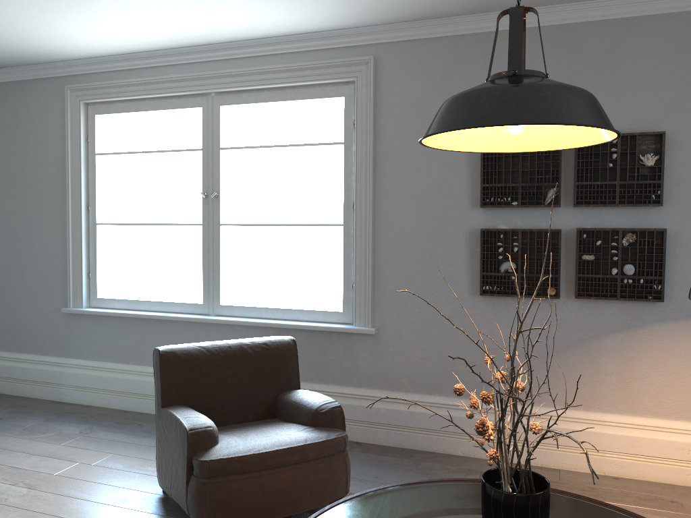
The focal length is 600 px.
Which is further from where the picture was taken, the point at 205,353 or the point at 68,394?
the point at 68,394

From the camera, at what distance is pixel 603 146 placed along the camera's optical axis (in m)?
3.46

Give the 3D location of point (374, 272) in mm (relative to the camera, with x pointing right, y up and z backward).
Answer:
(196, -114, -3988)

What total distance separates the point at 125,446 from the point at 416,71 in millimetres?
3080

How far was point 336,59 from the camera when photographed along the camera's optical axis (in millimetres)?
4023

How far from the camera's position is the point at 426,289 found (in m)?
3.87

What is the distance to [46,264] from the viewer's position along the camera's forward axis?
4.96 meters

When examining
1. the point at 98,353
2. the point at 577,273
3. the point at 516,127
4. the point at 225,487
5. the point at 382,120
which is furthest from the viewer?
the point at 98,353

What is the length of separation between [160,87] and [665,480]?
4231 mm

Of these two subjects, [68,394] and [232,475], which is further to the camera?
[68,394]

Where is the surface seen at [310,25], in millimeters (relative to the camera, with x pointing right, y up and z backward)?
(-228, 1478, -3857)

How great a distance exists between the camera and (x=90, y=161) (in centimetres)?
481

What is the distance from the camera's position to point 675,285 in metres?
3.38

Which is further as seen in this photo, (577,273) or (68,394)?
(68,394)

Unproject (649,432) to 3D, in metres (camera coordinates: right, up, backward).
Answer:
(1.75, -1.02, -3.44)

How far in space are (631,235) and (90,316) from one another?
399cm

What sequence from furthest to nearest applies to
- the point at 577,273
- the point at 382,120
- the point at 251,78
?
the point at 251,78
the point at 382,120
the point at 577,273

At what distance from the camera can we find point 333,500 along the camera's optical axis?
280 centimetres

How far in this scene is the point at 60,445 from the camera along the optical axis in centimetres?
392

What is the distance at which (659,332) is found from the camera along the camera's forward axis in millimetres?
3419

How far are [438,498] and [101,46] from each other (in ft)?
12.7

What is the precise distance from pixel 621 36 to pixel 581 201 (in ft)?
3.16

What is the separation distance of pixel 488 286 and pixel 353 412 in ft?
4.08
